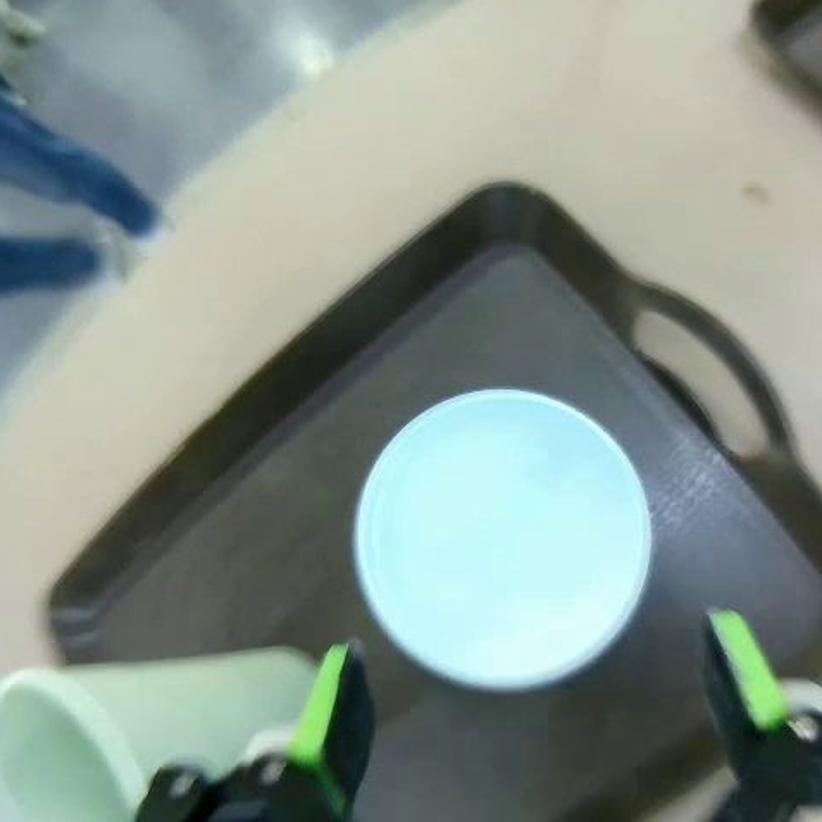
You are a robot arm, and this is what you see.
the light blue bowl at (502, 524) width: 115 mm
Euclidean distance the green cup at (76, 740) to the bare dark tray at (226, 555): 140 mm
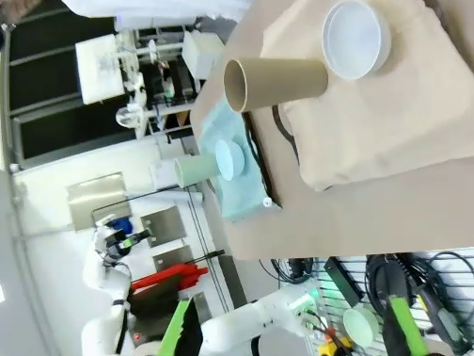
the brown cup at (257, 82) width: 70 mm
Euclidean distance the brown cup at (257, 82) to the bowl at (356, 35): 163 mm
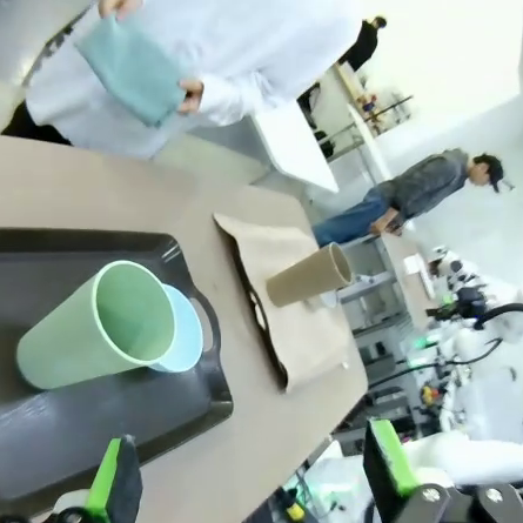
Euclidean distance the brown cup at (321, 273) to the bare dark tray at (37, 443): 573 mm
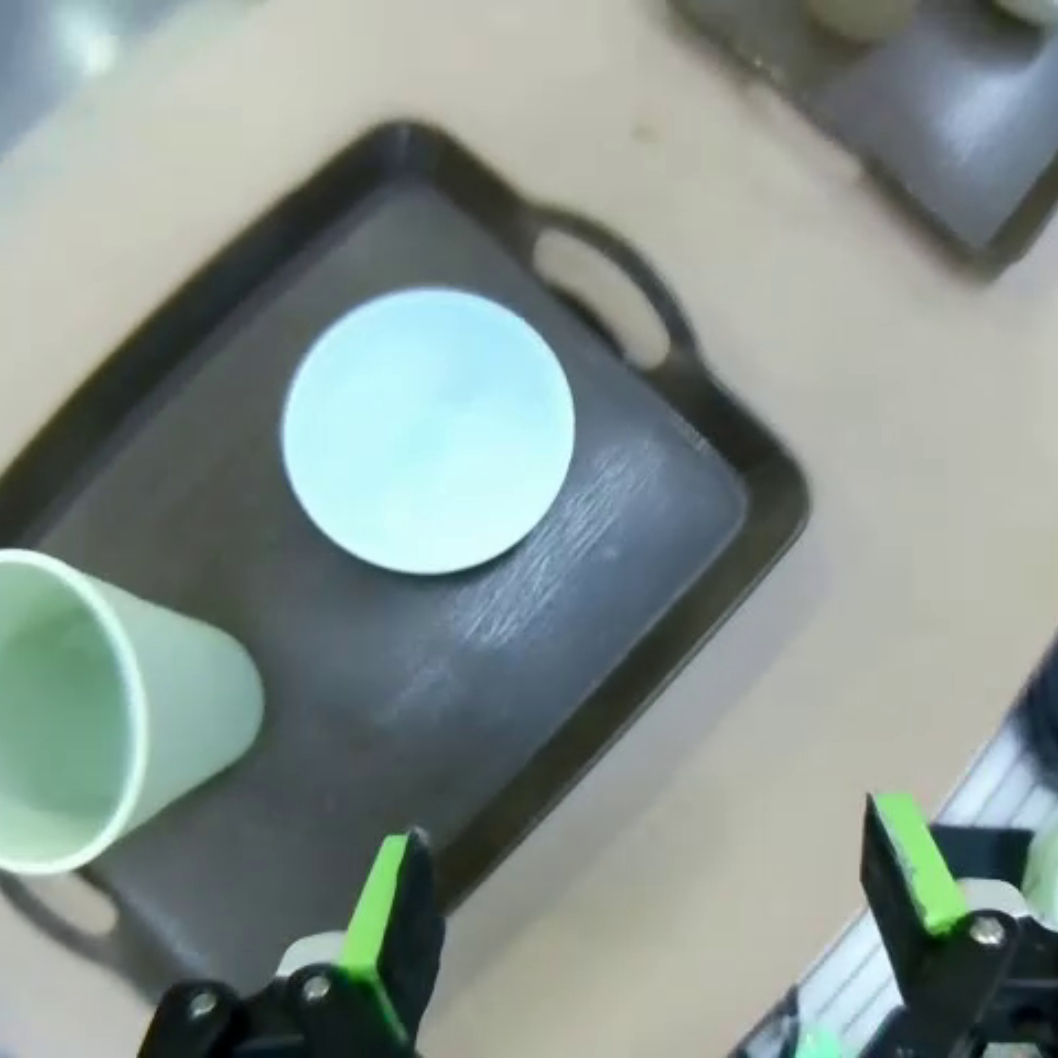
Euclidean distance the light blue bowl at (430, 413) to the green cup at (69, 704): 183 mm
